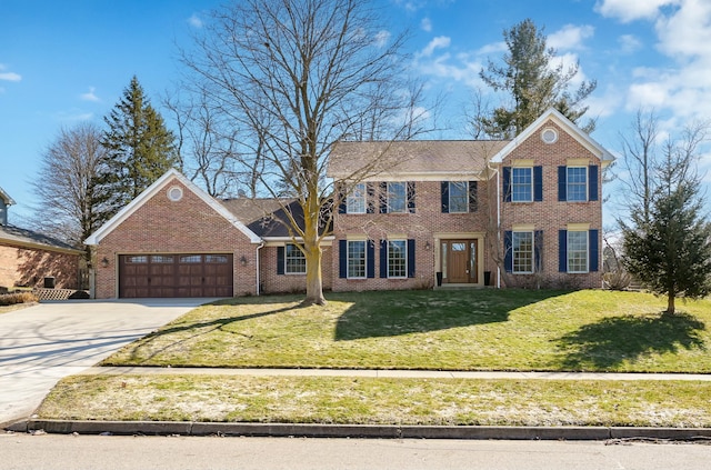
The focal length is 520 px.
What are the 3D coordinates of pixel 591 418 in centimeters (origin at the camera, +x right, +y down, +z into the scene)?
(348, 270, 762)

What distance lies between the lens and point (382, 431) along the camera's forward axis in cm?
725

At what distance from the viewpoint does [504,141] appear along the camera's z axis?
25234 mm

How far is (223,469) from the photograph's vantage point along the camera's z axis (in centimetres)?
577

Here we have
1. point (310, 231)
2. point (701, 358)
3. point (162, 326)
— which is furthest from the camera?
point (310, 231)

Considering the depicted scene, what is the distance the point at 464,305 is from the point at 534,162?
7.42m

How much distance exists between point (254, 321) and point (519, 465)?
10.9 metres

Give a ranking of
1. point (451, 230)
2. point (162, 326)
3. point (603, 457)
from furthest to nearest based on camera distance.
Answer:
point (451, 230) → point (162, 326) → point (603, 457)

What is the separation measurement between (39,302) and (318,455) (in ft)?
64.4

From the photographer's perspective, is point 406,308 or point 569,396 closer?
point 569,396

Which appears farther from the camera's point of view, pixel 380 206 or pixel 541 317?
pixel 380 206

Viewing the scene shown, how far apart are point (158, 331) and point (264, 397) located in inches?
285

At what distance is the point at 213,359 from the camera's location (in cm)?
1188

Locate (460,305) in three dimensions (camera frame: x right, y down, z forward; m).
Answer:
(3.62, 2.41, 17.86)

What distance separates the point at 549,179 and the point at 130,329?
16694 mm

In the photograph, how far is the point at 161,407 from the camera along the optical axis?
798cm

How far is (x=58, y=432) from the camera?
7410mm

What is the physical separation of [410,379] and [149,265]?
16.7 meters

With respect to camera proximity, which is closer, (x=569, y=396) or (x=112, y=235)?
(x=569, y=396)

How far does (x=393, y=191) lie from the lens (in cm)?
2278

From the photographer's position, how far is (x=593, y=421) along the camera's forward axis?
7508 mm

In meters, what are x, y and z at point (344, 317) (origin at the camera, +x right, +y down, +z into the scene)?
(-0.33, 2.58, 16.27)

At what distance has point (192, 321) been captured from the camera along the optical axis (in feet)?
52.0
